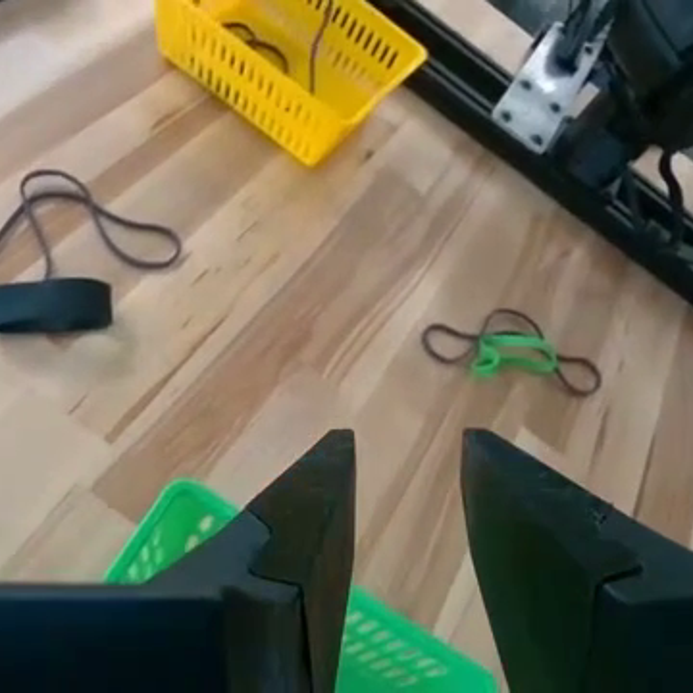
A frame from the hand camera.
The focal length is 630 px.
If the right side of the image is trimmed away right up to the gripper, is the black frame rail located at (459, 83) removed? yes
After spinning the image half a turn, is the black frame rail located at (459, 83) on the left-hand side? yes
